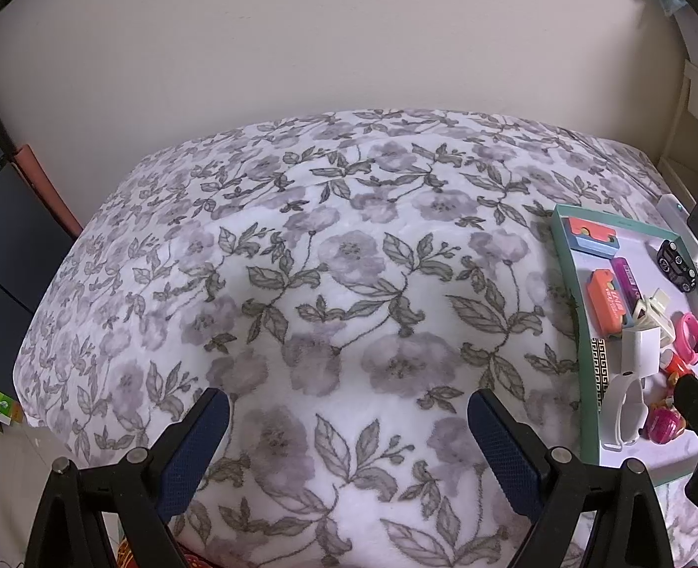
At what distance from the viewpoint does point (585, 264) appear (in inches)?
10.05

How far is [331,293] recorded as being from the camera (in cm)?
29.0

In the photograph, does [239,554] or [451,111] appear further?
[451,111]

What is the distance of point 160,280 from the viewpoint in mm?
349

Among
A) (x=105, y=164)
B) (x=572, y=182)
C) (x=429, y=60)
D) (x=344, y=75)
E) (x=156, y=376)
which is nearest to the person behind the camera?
(x=156, y=376)

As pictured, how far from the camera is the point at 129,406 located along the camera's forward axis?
0.818ft

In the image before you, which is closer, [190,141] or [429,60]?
[429,60]

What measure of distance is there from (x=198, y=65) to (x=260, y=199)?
1.510 feet

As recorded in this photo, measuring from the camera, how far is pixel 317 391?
0.236m

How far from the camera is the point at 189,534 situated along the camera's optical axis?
0.167 meters

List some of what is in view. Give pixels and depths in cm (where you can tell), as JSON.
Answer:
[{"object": "flowered blanket", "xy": [322, 288], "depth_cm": 29.5}, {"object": "tray", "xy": [648, 256]}]

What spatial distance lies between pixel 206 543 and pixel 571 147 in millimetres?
713

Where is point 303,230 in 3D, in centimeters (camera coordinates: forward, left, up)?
(34.9, 5.2, 6.3)

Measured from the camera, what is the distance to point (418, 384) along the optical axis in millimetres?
226

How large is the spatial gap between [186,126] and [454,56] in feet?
2.118

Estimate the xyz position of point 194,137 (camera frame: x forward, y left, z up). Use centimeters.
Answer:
(65.5, 39.6, 38.9)

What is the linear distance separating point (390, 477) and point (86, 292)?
0.537 meters

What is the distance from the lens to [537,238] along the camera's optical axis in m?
0.288
